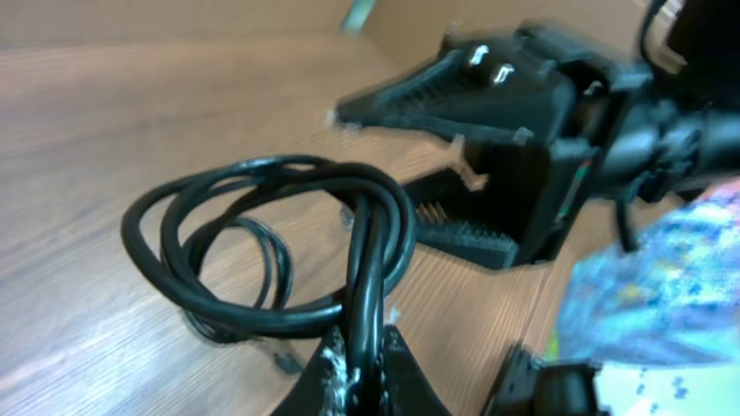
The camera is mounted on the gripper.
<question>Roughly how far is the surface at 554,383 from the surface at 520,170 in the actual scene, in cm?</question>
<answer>approximately 33.2 cm</answer>
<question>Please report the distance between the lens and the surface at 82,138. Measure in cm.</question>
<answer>approximately 44.0 cm</answer>
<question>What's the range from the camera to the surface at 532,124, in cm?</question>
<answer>approximately 12.9 cm</answer>
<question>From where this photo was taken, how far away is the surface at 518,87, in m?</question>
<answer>approximately 0.131 m</answer>
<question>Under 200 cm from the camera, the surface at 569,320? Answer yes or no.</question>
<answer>yes</answer>
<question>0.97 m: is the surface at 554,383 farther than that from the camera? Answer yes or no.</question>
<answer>no</answer>
